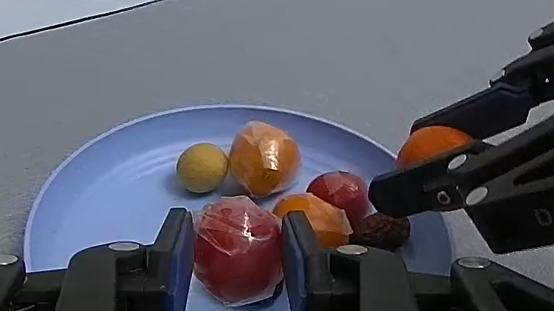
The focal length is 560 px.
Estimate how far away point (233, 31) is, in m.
0.475
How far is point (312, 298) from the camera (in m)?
0.100
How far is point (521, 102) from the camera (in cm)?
20.0
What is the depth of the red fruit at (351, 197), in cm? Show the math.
Physical span ≈ 3.0 cm
Edge pixels: (321, 175), (370, 211)
Span in pixels = √((370 - 321)² + (211 - 175)²) = 61 px
Distance from the camera = focal length · physical span / span in pixels = 560 · 3.0 / 61 = 27.5 cm
